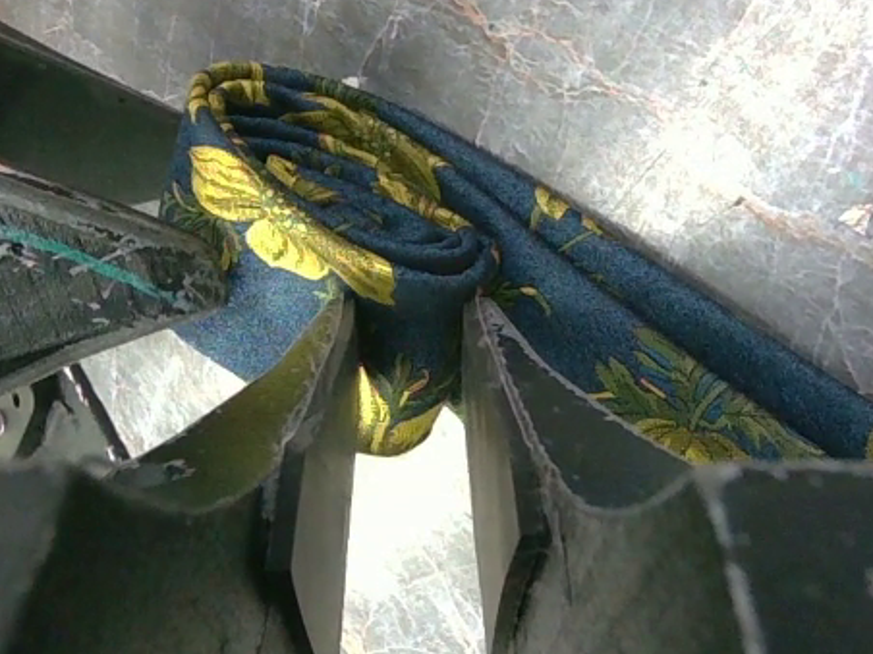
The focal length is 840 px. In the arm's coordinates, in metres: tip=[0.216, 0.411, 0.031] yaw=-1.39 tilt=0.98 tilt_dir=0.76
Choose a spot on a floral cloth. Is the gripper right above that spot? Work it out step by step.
Floral cloth: pixel (342, 199)
Going straight down, the gripper lands at: (411, 314)
Error right in the image ≈ -0.013 m
Error up in the image ≈ 0.021 m
Image right, in the arm's axes = (cos(yaw), sin(yaw)) = (cos(-1.39), sin(-1.39)) = (0.180, -0.984)
Image up, in the arm's axes = (-sin(yaw), cos(yaw)) = (0.984, 0.180)
Move = error right × image right + error up × image up = -0.013 × (0.180, -0.984) + 0.021 × (0.984, 0.180) = (0.018, 0.017) m
Goal = tip + move = (0.216, 0.411) + (0.018, 0.017) = (0.234, 0.428) m
Length of the move = √(0.018² + 0.017²) = 0.025 m
Lined up (within 0.02 m)? 0.025 ≥ 0.02, so no
